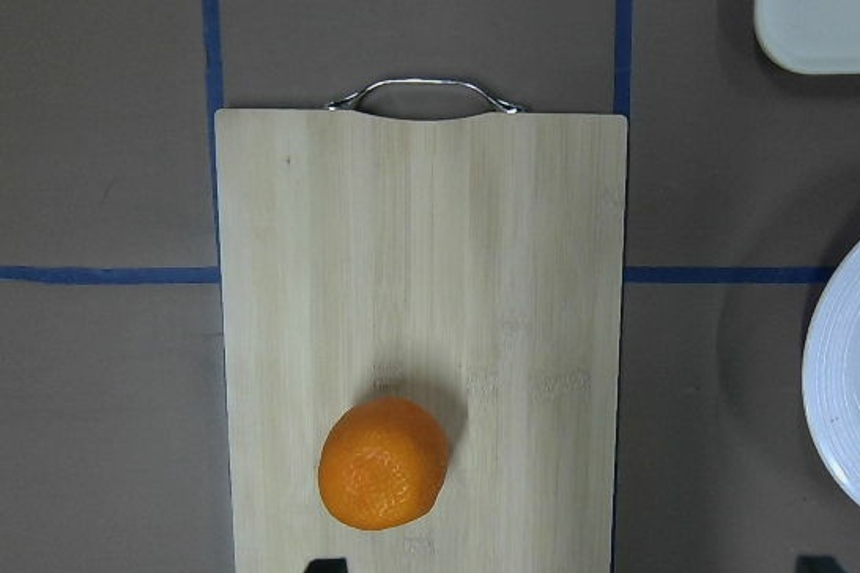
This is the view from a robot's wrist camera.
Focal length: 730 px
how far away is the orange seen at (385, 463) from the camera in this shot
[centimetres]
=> That's 39.1 centimetres.
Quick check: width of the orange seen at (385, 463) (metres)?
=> About 0.069 metres.
